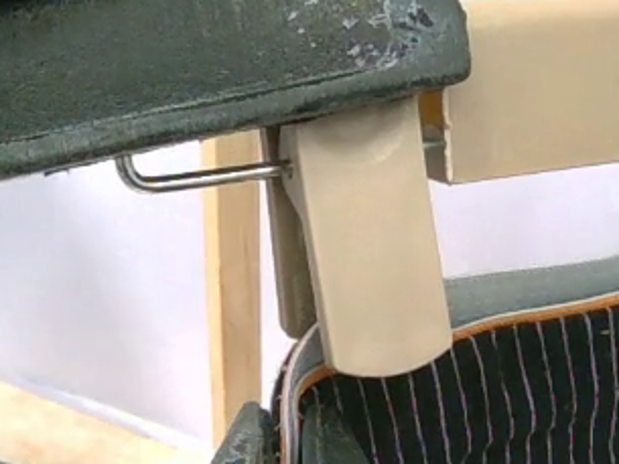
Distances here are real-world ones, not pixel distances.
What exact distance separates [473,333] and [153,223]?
547mm

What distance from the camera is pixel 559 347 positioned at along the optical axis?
0.166 meters

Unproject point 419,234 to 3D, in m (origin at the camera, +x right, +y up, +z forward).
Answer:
(0.017, -0.001, 0.135)

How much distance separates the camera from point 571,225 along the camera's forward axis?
527 millimetres

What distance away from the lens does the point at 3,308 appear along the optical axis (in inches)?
31.65

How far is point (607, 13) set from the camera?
14.0 centimetres

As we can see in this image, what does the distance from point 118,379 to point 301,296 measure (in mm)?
667

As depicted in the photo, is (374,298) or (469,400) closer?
(374,298)

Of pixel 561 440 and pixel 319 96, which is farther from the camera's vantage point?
pixel 561 440

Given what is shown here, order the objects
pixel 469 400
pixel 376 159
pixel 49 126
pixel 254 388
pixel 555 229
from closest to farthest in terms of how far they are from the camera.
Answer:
pixel 49 126 → pixel 376 159 → pixel 469 400 → pixel 254 388 → pixel 555 229

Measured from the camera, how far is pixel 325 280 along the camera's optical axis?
13.2 centimetres

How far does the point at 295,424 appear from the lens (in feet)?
0.422

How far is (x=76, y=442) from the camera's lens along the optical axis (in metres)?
0.762

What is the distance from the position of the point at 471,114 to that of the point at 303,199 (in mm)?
29

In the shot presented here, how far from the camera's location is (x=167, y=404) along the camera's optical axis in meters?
0.759

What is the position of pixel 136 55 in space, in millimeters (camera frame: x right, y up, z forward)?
(-22, 22, 113)

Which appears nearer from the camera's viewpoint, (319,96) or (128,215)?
(319,96)

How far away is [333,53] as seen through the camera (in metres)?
0.122

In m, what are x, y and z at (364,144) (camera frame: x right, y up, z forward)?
(0.008, 0.013, 0.131)

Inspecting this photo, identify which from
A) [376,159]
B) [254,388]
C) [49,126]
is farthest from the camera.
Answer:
[254,388]

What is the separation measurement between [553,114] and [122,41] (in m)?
0.068

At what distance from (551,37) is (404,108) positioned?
2.7 centimetres

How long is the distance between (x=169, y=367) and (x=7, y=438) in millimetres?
164
